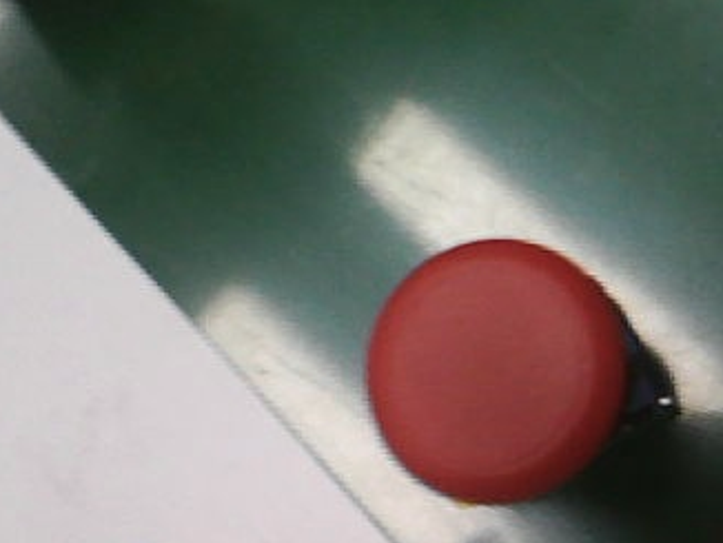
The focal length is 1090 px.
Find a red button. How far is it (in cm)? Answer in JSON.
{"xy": [497, 362], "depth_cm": 12.5}
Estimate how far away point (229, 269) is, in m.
0.249
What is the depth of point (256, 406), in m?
0.322
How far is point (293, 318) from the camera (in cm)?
24.4
